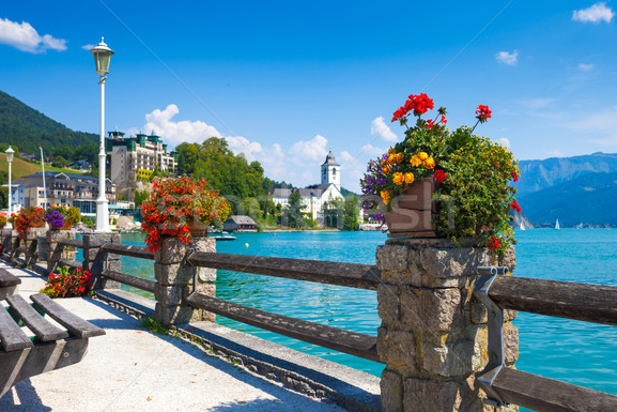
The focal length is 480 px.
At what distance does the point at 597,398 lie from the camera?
2654 millimetres

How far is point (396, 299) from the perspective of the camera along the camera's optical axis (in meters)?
3.43

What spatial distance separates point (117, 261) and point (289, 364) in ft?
22.4

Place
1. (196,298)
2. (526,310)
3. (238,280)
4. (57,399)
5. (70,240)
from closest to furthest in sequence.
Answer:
(526,310), (57,399), (196,298), (70,240), (238,280)

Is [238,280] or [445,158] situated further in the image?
[238,280]

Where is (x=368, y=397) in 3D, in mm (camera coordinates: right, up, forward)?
(497, -1588, 3978)

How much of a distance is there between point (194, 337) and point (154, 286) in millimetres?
1698

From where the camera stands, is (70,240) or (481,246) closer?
(481,246)

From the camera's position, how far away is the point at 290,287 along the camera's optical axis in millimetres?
19813

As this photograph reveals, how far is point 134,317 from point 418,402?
5816 mm

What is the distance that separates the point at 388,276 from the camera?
3.51 m

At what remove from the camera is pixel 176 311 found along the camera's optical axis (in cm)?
683

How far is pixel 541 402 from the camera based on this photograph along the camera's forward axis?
2812 mm

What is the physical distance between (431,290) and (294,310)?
36.5 feet

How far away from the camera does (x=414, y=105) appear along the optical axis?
11.2 feet

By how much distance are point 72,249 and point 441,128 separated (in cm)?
1258

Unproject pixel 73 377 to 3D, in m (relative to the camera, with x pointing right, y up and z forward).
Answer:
(-2.33, -1.70, 4.74)

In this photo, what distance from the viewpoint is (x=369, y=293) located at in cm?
1794

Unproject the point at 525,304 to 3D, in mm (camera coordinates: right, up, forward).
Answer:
(1341, -608, 2970)

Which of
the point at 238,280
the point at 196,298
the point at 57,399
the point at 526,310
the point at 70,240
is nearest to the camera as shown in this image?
the point at 526,310

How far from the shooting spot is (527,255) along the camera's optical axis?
169 feet

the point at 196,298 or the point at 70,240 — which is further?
the point at 70,240

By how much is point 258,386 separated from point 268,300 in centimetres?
1150
